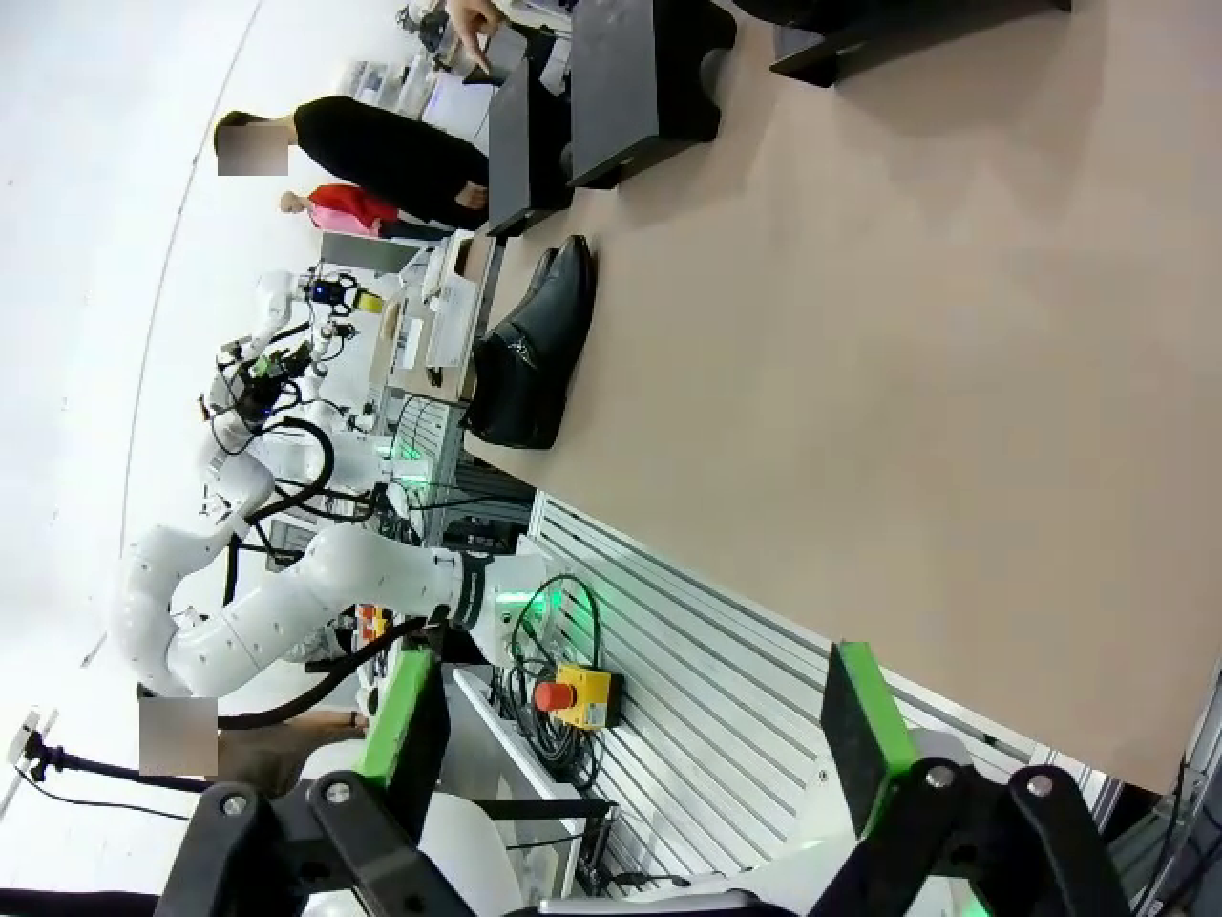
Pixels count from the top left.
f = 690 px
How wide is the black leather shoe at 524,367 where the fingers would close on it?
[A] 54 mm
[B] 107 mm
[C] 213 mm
B
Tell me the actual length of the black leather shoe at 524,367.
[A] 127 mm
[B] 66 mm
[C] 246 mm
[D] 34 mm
C
